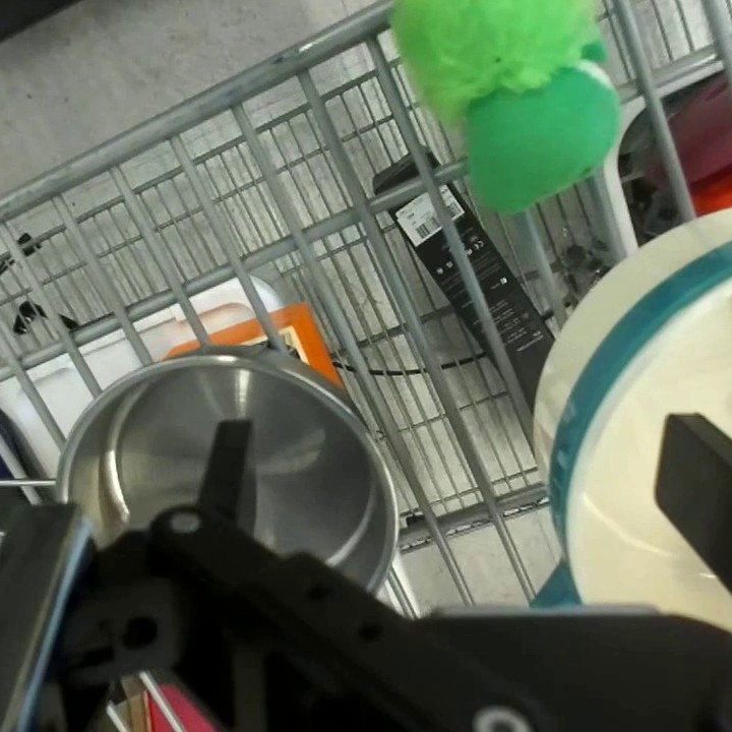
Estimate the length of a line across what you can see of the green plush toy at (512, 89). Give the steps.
True size ≈ 4.3 cm
Opposite edges: (434, 112), (599, 64)
Size in pixels = √((599 − 434)² + (112 − 64)²) = 172 px
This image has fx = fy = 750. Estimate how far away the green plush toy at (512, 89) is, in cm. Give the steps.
Depth = focal length × true size ÷ size in pixels = 750 × 4.3 ÷ 172 = 18.8 cm
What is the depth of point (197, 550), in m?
0.105
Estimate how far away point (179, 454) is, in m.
0.249
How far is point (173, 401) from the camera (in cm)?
24.2
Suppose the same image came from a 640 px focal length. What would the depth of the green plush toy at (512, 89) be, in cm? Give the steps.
Depth = focal length × true size ÷ size in pixels = 640 × 4.3 ÷ 172 = 16.0 cm
